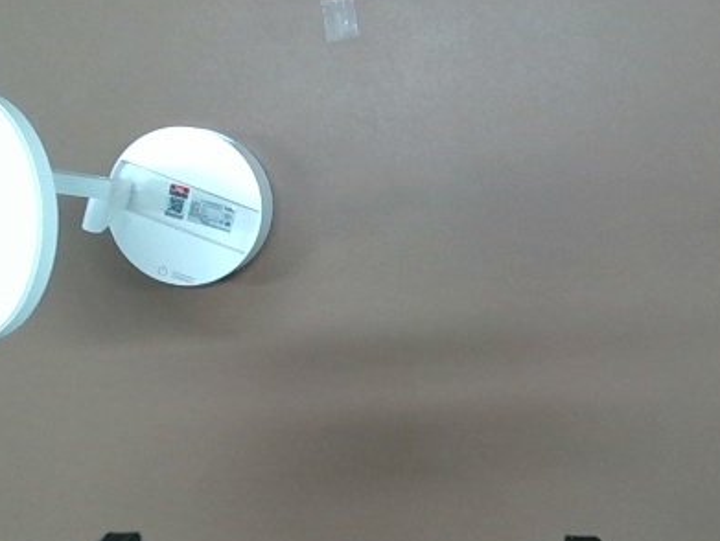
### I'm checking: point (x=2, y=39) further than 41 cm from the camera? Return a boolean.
True

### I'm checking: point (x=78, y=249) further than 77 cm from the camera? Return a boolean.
False

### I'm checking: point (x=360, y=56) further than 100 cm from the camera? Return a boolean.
False

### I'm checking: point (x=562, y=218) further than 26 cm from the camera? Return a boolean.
True

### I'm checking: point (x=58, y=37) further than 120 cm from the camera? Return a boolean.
False

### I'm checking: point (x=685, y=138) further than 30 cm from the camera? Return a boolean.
True

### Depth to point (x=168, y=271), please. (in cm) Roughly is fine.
54 cm

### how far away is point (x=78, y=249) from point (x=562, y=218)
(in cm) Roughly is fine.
38 cm

